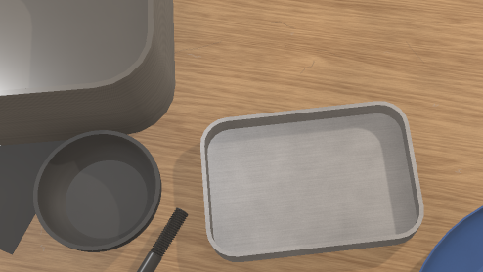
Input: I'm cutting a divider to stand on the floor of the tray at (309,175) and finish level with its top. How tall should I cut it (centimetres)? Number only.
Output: 1.4
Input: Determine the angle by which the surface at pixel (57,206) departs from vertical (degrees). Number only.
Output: 44
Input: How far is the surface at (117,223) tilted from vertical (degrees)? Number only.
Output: 90
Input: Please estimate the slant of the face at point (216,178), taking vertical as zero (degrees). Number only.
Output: 90
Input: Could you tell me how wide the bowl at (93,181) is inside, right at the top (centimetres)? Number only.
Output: 7.8
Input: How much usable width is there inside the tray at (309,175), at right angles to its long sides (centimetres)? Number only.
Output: 9.3
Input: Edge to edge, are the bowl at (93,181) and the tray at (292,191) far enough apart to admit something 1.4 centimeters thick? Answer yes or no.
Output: Yes.
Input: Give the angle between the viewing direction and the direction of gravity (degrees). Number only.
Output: 24
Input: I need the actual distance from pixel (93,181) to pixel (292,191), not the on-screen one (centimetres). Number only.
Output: 13.8
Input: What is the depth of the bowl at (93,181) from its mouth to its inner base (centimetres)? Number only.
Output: 2.1
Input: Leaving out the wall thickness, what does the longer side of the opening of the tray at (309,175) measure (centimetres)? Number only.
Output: 13.8
